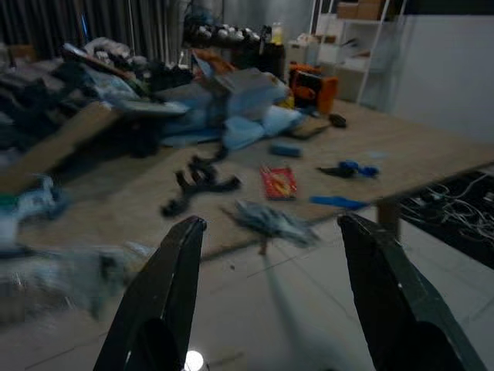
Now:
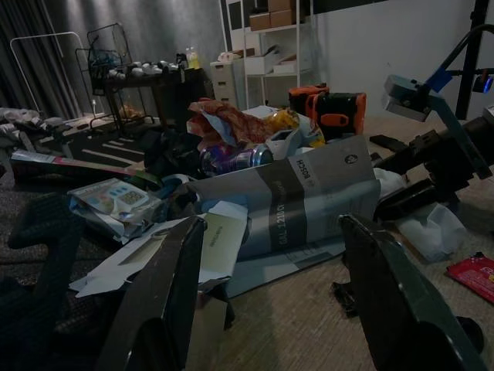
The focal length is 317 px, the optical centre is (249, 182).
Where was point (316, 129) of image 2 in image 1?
[290, 96]
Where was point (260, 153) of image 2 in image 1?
hidden
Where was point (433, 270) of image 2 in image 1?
[258, 168]
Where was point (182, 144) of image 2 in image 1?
[183, 76]
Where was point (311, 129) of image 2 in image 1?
[285, 94]
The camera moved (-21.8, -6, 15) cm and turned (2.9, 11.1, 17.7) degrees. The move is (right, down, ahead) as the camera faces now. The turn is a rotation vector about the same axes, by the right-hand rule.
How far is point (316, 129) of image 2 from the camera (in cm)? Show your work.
Match in image 1: (290, 96)
Lens distortion: small
Without the rotation = (290, 96) rotated by (-2.9, -11.1, -17.7) degrees = (204, 114)
Disparity in x = 204 − 316 = -112 px
Pixels from centre = 204 − 249 = -45 px
Depth = (focal length × move right − pixels from centre × move ahead) ÷ disparity = (317 × (-21.8) − (-45) × 15) ÷ (-112) = (-6910.6 − (-675)) ÷ (-112) = -6235.6 ÷ (-112) = 55.7 cm
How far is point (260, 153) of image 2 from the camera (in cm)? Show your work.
Match in image 1: hidden, so can't triangulate
Depth by eye ≈ 43.3 cm
